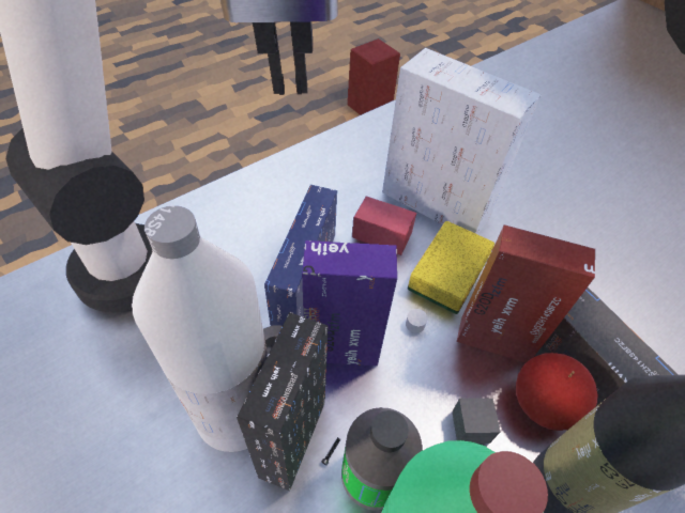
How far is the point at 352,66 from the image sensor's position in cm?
192.5

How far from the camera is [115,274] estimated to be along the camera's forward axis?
593mm

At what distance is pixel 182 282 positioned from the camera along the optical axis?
1.028 feet

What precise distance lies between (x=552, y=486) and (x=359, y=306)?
24.9cm

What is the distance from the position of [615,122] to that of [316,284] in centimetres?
74.0

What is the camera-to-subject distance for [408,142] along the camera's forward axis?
66.4cm

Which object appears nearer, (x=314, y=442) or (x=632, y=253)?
(x=314, y=442)

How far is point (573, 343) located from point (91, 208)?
538 mm

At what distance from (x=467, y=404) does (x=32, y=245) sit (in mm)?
1536

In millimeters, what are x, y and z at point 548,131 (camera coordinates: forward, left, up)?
(874, -366, 221)

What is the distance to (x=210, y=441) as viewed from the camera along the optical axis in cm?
50.3

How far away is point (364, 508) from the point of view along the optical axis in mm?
489

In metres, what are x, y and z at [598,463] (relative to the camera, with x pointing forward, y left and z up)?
(0.392, -0.204, -0.165)

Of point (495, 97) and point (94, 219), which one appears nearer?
point (94, 219)

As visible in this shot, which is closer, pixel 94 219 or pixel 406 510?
pixel 406 510

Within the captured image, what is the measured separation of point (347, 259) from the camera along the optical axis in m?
0.45

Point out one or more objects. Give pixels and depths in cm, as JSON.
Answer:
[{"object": "cap", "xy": [416, 321], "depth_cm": 60.4}, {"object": "bottle", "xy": [377, 454], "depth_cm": 40.6}, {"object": "box", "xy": [291, 253], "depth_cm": 56.7}]

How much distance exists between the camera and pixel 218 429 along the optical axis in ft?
1.51
